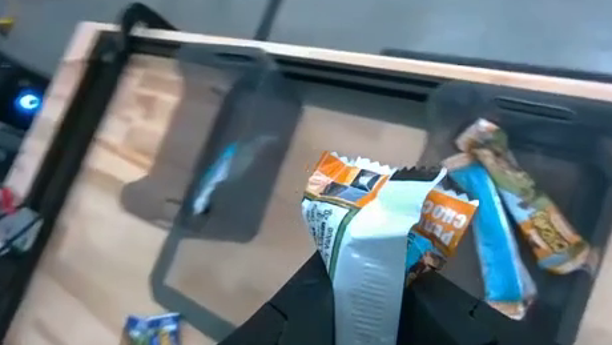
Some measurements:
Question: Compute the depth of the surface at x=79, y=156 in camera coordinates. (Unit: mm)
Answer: 660 millimetres

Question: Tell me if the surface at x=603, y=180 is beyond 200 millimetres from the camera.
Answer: Yep

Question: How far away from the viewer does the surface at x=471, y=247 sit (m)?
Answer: 0.344 metres

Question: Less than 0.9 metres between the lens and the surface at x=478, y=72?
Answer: Yep

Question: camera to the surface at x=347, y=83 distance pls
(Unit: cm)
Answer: 44.8 centimetres

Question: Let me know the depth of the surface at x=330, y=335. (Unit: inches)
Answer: 2.9 inches

